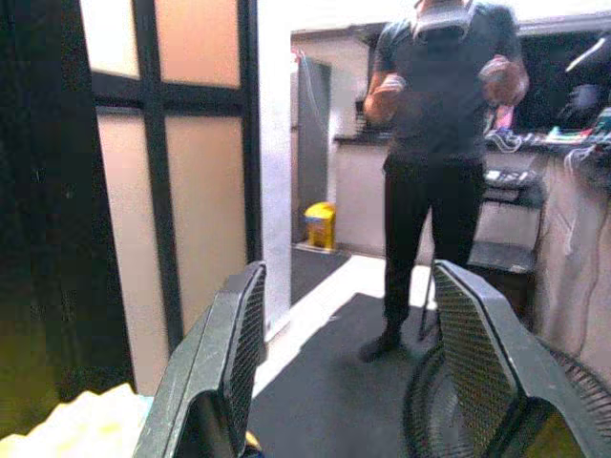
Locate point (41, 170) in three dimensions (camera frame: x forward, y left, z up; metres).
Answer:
(0.486, 0.334, 0.071)

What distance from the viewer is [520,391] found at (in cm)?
6.6

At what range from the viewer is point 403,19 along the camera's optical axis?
118.1 centimetres

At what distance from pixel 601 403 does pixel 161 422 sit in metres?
0.670

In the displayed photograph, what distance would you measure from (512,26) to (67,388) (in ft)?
4.531

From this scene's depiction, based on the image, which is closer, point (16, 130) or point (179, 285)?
point (16, 130)

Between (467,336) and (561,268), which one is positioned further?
(561,268)

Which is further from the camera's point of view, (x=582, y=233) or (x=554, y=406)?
(x=582, y=233)

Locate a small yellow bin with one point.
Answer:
(321, 224)

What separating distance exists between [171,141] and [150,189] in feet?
0.449

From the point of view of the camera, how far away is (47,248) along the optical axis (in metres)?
0.499

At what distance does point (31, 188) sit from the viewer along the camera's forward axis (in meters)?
0.476

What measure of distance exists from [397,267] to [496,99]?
0.641 metres

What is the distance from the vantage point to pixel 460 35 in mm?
1096

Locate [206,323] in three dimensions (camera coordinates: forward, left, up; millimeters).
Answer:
(81, 21, -21)

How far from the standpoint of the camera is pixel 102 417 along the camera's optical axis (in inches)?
18.83

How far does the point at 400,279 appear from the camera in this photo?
142.3 cm

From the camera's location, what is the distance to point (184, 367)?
7.2 centimetres
